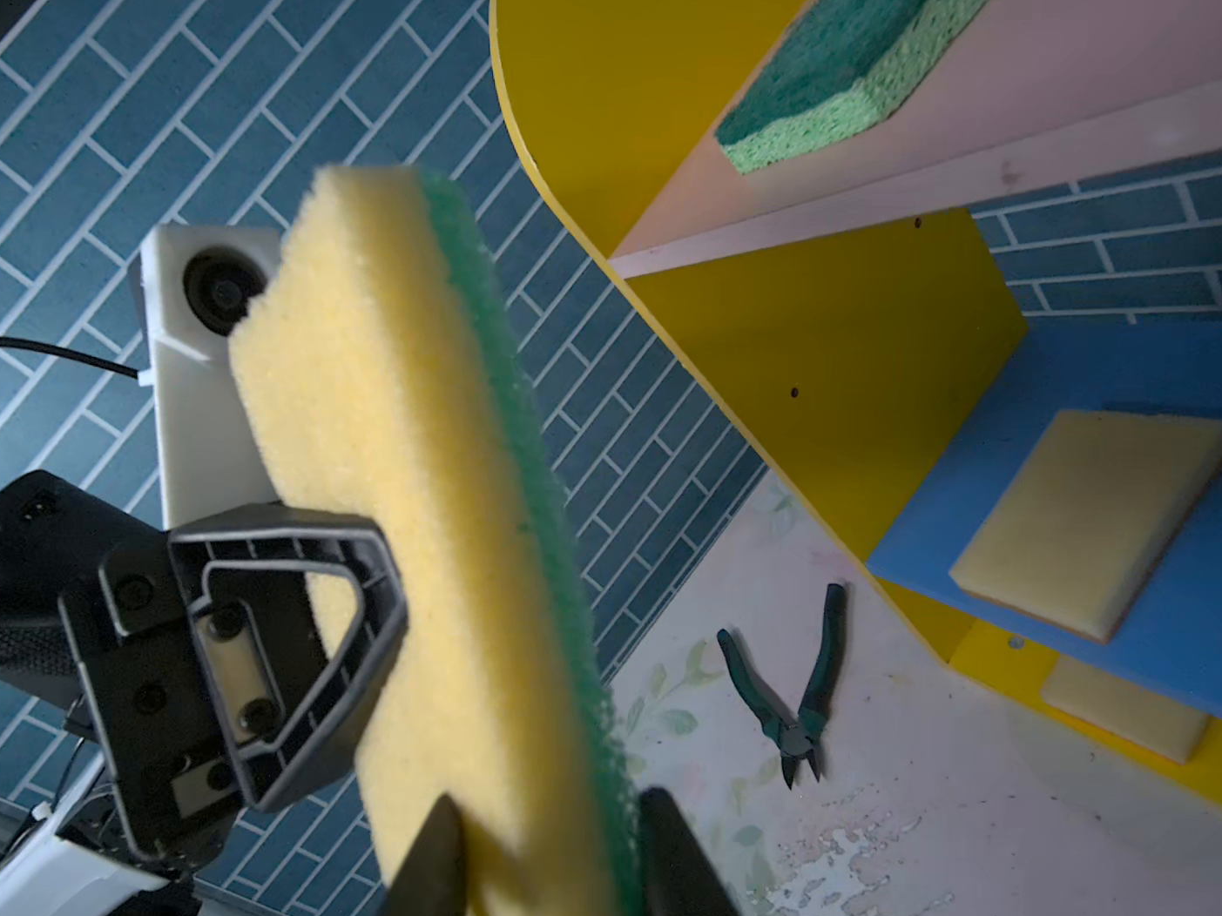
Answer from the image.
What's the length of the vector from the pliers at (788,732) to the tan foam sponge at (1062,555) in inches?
11.1
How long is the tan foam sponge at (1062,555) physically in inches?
4.7
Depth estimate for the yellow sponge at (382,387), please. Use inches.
3.0
